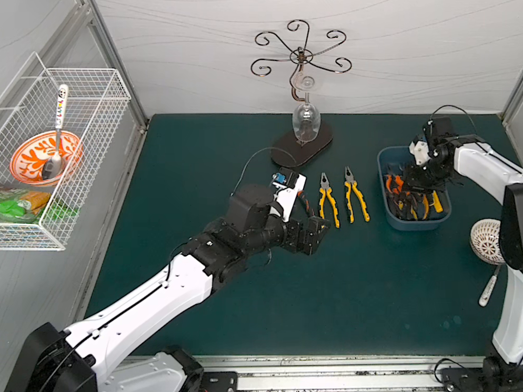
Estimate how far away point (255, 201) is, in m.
0.602
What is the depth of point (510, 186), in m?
0.574
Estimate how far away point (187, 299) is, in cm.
52.8
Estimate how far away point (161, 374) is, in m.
0.592
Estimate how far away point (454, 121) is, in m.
0.842
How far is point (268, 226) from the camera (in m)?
0.667
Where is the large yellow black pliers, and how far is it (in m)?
(350, 183), 1.062 m
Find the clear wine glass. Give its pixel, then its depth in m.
(306, 121), 0.994 m
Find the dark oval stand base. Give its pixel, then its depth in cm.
(285, 151), 112.6 cm
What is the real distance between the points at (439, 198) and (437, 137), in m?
0.253
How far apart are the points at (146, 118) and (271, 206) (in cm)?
82.8
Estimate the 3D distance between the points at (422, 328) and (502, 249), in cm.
33.2
